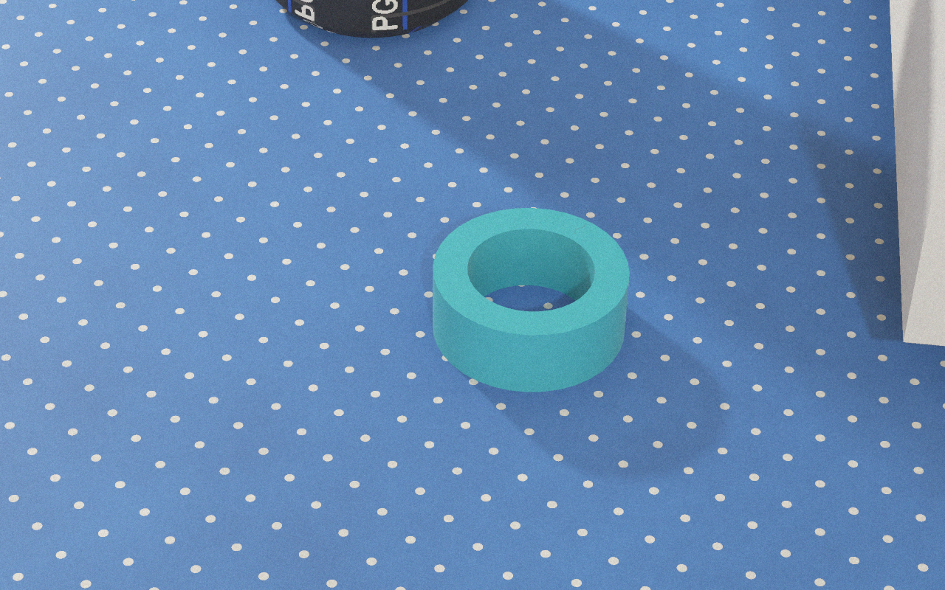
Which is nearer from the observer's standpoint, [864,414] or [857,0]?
[864,414]

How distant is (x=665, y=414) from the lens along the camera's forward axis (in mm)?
527

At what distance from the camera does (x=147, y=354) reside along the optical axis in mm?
541

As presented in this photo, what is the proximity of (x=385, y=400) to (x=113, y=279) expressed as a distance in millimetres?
85

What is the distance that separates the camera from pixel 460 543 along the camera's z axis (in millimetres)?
494

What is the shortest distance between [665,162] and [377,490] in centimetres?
14.9

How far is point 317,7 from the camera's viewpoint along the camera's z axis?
63.8cm

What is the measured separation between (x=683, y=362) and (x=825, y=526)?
63 millimetres

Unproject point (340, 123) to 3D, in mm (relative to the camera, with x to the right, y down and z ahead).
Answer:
(-38, -49, 615)

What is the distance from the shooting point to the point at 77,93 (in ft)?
2.048

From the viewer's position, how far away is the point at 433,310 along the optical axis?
0.542m

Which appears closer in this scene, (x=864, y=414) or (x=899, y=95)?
(x=864, y=414)

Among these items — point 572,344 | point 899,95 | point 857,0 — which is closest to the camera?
point 572,344

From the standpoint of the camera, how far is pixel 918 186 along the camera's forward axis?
518 mm

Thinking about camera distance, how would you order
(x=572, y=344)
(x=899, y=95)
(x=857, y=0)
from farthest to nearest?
(x=857, y=0), (x=899, y=95), (x=572, y=344)

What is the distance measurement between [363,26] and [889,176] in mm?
160

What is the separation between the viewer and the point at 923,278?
506 mm

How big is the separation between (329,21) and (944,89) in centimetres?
21.6

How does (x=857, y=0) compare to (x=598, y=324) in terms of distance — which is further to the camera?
(x=857, y=0)

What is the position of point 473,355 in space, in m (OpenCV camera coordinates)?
(0.000, 0.015, 0.530)

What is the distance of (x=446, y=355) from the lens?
540 millimetres

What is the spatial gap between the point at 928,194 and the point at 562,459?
0.106 meters

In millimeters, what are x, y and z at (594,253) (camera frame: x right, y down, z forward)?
(31, -11, 544)
